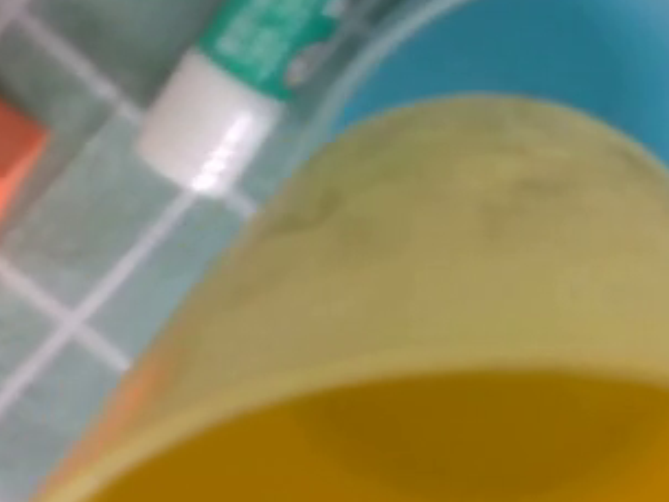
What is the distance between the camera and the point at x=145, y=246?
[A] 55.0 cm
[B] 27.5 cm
B
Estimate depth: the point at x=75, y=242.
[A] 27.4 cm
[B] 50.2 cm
A
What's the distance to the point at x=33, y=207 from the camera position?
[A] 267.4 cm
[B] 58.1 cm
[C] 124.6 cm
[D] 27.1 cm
D
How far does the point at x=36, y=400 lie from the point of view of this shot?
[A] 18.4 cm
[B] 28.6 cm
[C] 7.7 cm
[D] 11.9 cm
B
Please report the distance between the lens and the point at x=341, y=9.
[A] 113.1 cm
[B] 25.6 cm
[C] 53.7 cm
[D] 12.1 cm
B
